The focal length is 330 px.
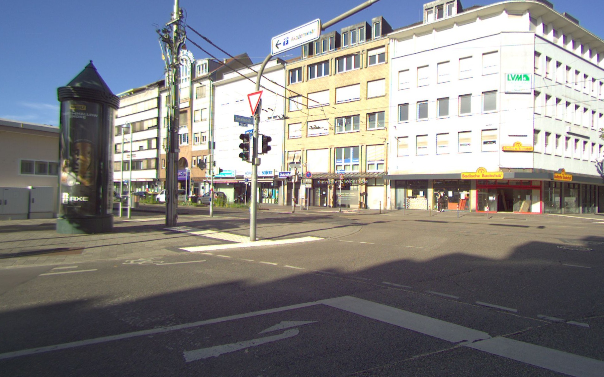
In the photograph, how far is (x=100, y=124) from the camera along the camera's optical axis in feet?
35.3

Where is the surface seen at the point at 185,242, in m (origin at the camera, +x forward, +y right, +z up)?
(9.11, -3.17, -1.41)

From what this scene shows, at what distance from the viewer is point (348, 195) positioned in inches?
1370

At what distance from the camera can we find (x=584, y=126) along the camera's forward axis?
1228 inches

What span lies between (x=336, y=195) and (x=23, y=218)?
26491 mm

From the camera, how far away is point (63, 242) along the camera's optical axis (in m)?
8.41

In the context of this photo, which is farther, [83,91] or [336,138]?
[336,138]

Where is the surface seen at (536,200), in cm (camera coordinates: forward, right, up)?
(2681, 1952, -94)

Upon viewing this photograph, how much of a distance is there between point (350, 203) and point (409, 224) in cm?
2194

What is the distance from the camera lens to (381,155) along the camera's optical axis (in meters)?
32.2

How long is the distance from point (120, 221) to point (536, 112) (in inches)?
1208

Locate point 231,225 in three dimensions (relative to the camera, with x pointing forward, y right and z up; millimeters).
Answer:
(12419, -2645, -1337)

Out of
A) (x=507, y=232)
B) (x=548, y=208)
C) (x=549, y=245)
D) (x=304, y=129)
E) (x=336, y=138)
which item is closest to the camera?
(x=549, y=245)

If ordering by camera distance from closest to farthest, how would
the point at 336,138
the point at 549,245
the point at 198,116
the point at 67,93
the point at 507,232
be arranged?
the point at 549,245 < the point at 67,93 < the point at 507,232 < the point at 336,138 < the point at 198,116

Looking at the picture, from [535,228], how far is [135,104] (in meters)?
63.2

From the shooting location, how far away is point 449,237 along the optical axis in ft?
32.9

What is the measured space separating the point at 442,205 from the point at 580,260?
21521 millimetres

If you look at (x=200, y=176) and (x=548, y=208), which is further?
(x=200, y=176)

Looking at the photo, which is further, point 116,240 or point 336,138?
point 336,138

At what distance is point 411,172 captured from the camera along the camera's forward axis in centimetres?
2854

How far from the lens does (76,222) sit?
407 inches

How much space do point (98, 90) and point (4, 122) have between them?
260 inches

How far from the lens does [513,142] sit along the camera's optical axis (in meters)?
25.8
